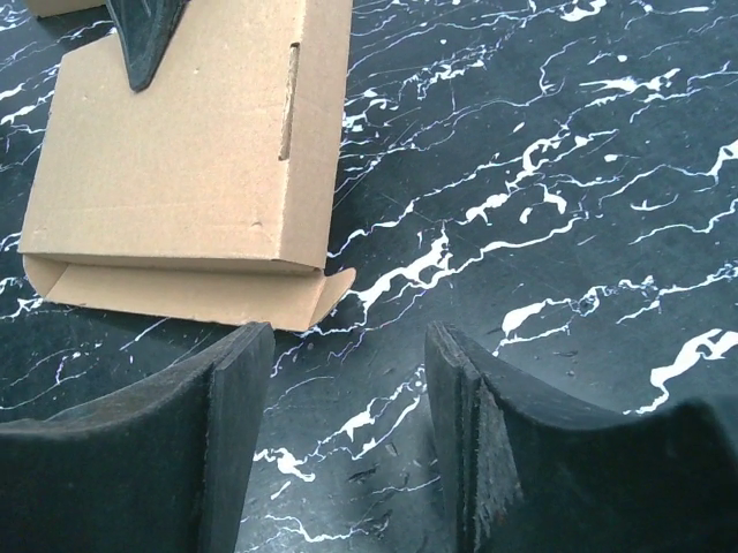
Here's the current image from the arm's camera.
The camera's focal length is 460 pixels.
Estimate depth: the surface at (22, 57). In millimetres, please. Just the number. 409
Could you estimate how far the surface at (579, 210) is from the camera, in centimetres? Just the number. 26.3
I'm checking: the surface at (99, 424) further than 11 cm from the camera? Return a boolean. False
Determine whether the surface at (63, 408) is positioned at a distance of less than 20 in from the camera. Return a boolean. True
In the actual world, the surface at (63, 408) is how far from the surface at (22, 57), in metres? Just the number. 0.349
